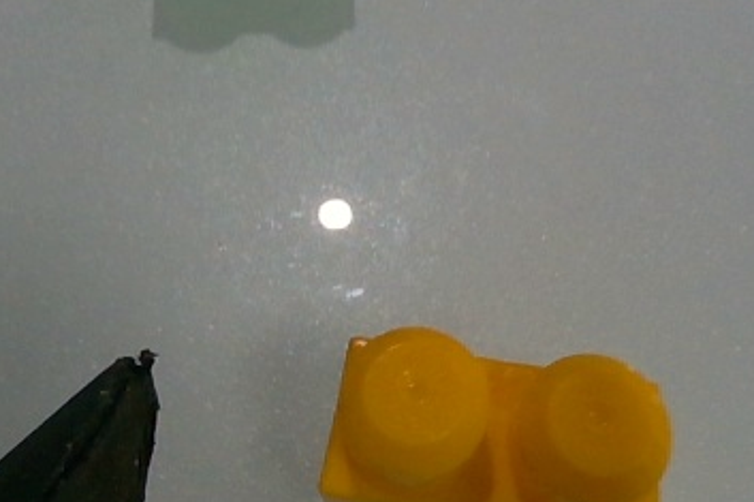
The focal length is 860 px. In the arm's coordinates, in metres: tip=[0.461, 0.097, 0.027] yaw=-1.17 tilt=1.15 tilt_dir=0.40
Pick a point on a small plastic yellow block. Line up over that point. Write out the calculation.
Small plastic yellow block: pixel (494, 447)
Spot straight below the gripper: (441, 472)
Offset right in the image ~ 0.011 m
Offset up in the image ~ 0.007 m
Image right, in the arm's axes = (cos(yaw), sin(yaw)) = (cos(-1.17), sin(-1.17)) = (0.390, -0.921)
Image up, in the arm's axes = (-sin(yaw), cos(yaw)) = (0.921, 0.390)
Move = offset right * image right + offset up * image up = 0.011 * (0.390, -0.921) + 0.007 * (0.921, 0.390) = (0.011, -0.007) m
Target = tip + move = (0.461, 0.097) + (0.011, -0.007) = (0.472, 0.090) m
Length of the move = sqrt(0.011**2 + (-0.007)**2) = 0.013 m
Lined up to begin with (within 0.02 m)? 0.013 < 0.02, so yes
